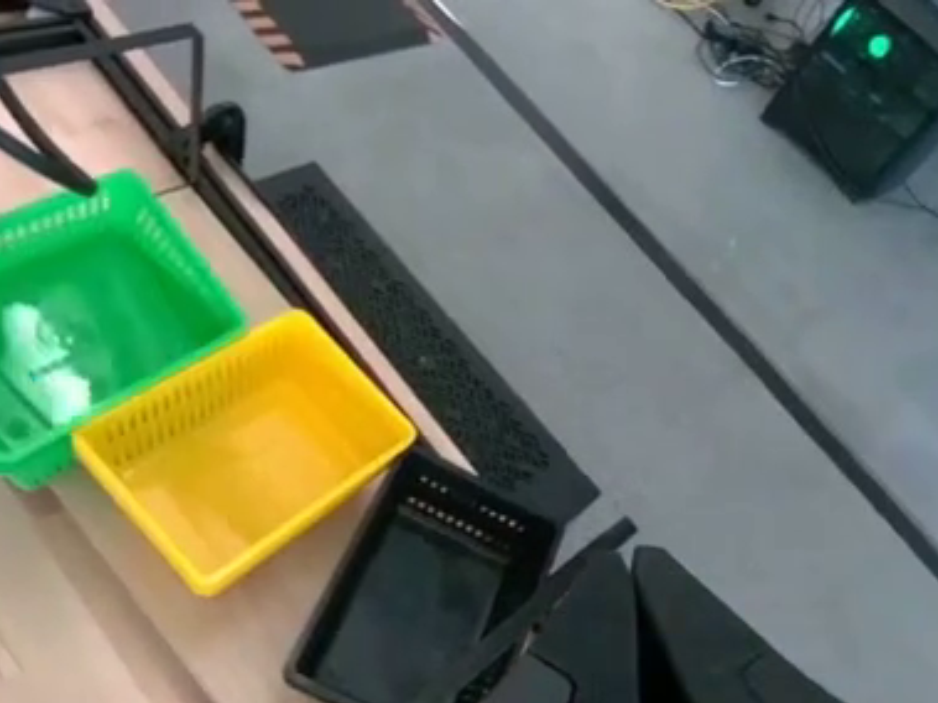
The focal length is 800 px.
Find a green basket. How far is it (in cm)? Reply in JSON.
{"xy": [90, 305], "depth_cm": 48.7}
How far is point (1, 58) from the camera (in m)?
0.636
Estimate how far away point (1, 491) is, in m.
0.493
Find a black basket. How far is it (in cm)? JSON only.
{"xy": [454, 548], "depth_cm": 53.3}
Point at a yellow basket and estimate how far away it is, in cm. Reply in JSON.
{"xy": [233, 454], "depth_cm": 50.9}
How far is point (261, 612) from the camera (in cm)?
50.5
